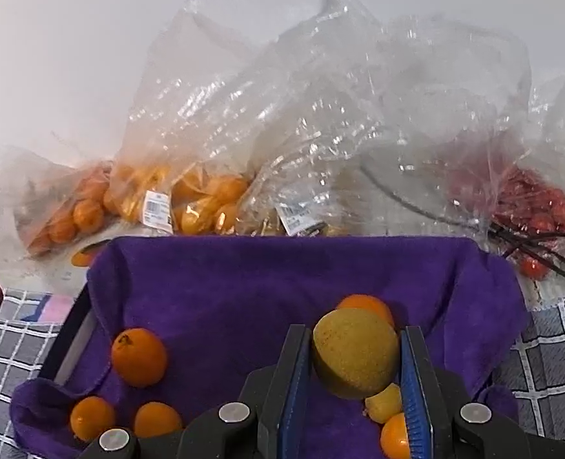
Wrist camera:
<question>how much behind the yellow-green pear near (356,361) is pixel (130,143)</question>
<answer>11.5 inches.</answer>
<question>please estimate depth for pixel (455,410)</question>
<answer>2.9 inches.</answer>
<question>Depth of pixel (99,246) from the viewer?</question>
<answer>16.8 inches.</answer>
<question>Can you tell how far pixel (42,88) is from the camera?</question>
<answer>17.8 inches.</answer>
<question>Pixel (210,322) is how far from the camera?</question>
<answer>12.2 inches.</answer>
